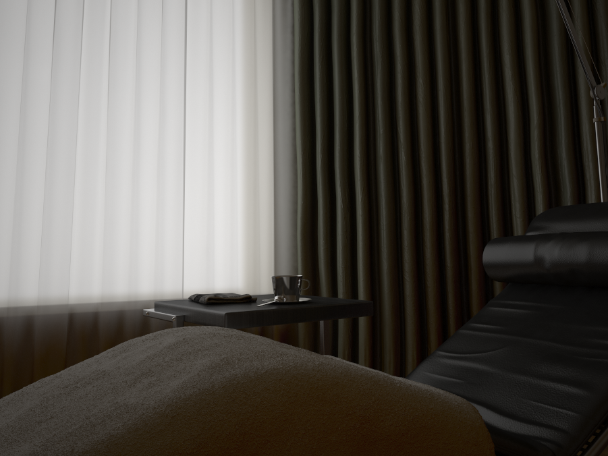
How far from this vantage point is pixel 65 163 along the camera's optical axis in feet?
8.02

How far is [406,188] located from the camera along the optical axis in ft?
8.53

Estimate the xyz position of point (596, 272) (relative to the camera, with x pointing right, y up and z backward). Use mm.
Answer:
(685, -103, -1397)

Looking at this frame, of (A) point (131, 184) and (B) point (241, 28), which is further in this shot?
(B) point (241, 28)

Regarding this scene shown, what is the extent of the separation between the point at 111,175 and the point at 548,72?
1.91 meters

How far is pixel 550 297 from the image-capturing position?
5.15ft

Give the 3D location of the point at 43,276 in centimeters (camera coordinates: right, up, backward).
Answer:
(-101, -19, -238)

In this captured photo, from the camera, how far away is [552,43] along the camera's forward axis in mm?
2448

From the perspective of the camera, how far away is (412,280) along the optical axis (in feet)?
8.45

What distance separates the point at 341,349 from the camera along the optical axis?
8.72 feet

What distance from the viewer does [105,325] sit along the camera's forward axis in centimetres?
248

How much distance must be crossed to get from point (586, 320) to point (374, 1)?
1.83 meters

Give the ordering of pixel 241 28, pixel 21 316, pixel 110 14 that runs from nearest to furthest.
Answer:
pixel 21 316, pixel 110 14, pixel 241 28

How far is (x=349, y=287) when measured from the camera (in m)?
2.67

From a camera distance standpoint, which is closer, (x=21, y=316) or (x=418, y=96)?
(x=21, y=316)

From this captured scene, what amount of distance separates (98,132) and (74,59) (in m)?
0.32

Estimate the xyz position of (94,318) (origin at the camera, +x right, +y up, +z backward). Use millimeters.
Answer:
(-854, -364, -2505)

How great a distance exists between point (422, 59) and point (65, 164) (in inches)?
62.7

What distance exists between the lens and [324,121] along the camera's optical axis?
2.74 meters

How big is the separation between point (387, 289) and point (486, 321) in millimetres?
970

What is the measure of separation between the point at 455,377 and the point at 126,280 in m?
1.55

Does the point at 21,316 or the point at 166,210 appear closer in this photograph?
the point at 21,316

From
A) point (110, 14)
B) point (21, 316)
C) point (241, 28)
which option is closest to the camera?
point (21, 316)
